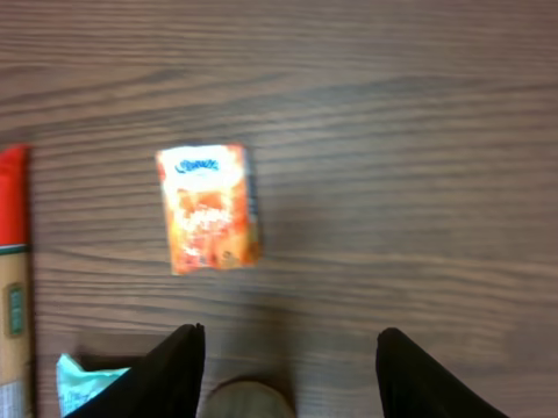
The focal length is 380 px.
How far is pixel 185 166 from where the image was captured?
0.727 feet

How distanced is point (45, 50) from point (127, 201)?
114mm

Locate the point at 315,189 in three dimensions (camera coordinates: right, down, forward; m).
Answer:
(0.024, -0.013, 0.249)

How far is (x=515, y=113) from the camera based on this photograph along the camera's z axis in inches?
9.59

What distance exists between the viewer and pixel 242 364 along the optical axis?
252 millimetres

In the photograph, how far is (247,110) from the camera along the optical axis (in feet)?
0.819

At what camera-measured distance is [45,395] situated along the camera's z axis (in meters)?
0.257

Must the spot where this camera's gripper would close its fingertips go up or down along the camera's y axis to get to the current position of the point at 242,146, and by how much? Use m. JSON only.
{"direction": "up", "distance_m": 0.072}

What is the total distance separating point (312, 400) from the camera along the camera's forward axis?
9.89 inches

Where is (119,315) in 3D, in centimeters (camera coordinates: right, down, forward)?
(-10.6, 7.1, 25.4)

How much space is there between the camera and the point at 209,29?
0.819 feet

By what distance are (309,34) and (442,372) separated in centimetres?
23.2

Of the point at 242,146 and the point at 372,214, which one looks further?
the point at 372,214

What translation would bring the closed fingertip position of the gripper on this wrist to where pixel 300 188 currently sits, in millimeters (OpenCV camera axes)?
(11, -48, 154)

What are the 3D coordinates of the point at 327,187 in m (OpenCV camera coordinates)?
(0.032, -0.014, 0.249)

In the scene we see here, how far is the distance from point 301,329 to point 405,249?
8.7 centimetres

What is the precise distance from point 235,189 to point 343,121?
86 millimetres

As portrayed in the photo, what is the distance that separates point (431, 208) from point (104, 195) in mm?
218

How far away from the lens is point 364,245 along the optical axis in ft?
0.815

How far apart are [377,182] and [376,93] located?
0.059m

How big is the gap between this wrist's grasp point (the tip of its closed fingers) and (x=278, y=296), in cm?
15.8

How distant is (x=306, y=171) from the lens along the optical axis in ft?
0.817

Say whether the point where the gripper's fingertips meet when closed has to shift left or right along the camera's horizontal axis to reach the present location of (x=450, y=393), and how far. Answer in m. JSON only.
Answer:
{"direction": "right", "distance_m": 0.025}

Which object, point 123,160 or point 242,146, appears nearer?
point 242,146
